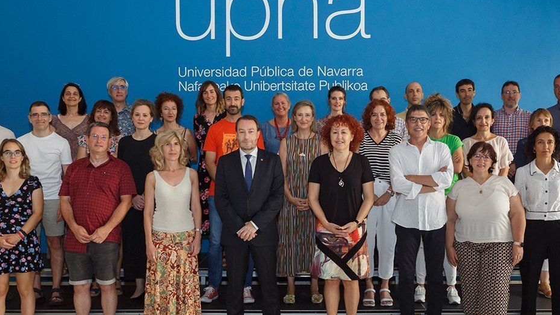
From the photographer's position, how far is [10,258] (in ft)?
12.8

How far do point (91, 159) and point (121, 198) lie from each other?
0.36 meters

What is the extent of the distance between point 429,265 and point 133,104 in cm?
262

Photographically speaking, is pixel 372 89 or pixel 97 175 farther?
pixel 372 89

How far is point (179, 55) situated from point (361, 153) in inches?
108

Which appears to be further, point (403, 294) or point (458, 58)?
point (458, 58)

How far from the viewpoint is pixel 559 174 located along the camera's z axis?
388 cm

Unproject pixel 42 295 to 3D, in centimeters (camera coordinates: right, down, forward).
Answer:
(-203, 118, 460)

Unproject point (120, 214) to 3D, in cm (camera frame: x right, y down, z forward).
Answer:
(-116, 42, 395)

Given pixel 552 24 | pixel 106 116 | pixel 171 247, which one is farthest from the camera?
pixel 552 24

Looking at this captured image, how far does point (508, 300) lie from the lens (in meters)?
4.02

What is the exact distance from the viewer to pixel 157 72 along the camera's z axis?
6023 millimetres

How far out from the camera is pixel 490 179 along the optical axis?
12.6 feet

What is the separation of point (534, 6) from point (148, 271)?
4.85m

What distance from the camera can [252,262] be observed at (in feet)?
15.8

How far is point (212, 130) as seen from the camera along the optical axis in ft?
14.5

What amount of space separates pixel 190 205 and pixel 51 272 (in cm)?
193

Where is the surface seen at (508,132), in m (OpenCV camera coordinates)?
(2.14, -0.24, 5.04)

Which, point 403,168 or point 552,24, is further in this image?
point 552,24

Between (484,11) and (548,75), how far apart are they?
39.2 inches

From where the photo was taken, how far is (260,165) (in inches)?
152

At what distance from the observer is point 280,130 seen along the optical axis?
4.63 m

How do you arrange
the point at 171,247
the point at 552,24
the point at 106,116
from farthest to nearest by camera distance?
the point at 552,24 → the point at 106,116 → the point at 171,247
